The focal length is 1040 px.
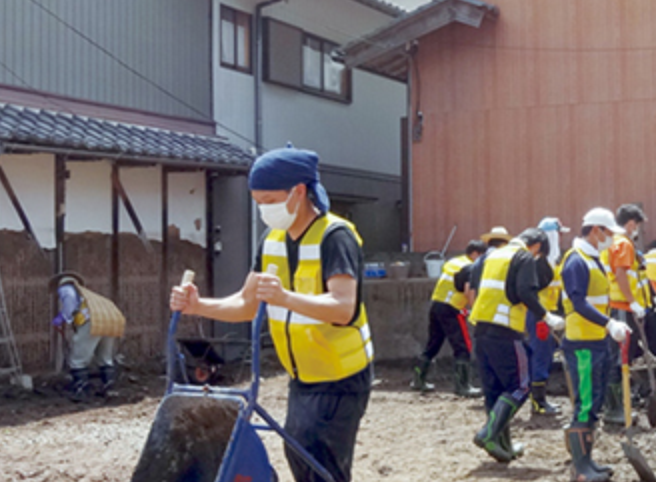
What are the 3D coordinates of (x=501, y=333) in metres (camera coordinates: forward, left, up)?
(7.66, -1.29, -0.68)

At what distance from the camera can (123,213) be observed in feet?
48.9

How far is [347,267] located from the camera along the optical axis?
158 inches

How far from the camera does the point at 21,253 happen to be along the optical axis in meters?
13.2

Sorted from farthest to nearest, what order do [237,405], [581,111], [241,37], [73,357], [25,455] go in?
[241,37], [581,111], [73,357], [25,455], [237,405]

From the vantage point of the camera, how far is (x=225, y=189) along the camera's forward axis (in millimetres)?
16833

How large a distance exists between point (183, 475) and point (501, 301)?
13.3 feet

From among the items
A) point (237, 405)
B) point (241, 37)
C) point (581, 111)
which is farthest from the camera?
point (241, 37)

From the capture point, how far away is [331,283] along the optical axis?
3993 mm

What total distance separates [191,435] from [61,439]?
6.01 metres

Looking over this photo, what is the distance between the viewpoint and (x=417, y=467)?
25.5ft

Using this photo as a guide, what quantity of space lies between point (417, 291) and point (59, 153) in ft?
16.4

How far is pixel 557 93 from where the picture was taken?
587 inches

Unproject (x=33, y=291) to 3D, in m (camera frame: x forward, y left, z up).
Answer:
(13.29, 3.59, -0.63)

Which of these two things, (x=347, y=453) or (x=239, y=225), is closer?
(x=347, y=453)

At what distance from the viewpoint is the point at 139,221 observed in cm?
1509

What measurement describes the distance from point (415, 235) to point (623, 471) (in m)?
8.88

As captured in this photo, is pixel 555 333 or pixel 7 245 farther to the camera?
pixel 7 245

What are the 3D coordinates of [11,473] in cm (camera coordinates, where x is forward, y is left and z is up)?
(834, 244, -180)

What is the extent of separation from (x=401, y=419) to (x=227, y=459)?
6.74 m

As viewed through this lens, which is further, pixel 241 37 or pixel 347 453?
pixel 241 37

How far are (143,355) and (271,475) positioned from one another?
11.2 metres

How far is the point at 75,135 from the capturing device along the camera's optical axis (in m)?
12.9
